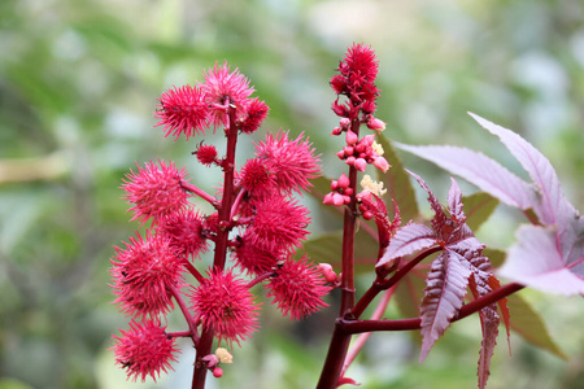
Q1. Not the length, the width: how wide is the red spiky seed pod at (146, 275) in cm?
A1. about 2.7 cm

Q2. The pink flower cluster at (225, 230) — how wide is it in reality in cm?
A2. about 8.5 cm

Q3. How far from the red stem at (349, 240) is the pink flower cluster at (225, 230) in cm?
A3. about 4.7 cm

